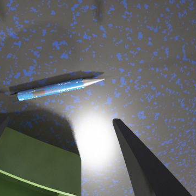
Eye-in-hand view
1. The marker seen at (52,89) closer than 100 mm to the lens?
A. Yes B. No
B
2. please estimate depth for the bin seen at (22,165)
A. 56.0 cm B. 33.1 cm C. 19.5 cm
C
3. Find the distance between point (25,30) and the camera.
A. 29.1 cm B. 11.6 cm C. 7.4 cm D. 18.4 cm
D
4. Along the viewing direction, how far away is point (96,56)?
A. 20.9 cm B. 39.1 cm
A
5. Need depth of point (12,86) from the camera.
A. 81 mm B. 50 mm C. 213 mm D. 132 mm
C
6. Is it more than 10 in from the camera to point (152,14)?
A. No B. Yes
A
